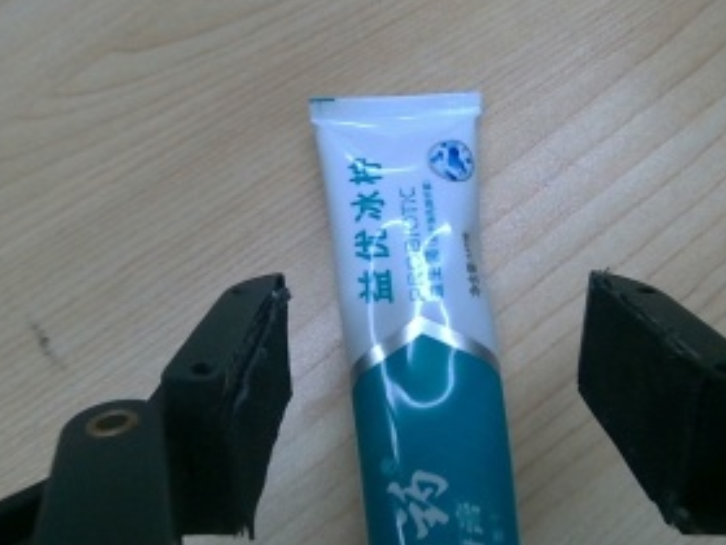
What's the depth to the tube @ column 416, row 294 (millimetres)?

approximately 132 millimeters

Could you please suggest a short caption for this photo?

Toothpaste tube between gripper jaws

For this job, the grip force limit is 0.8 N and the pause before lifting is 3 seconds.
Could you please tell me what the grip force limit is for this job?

0.8 N

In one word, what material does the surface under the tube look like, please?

Wood

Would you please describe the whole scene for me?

A white and teal tube with Chinese lettering lies on a light wood-grain surface. Two black gripper jaws are open on either side of it, and the bottom end of the tube runs out of the frame.

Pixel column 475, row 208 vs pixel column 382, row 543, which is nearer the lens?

pixel column 382, row 543

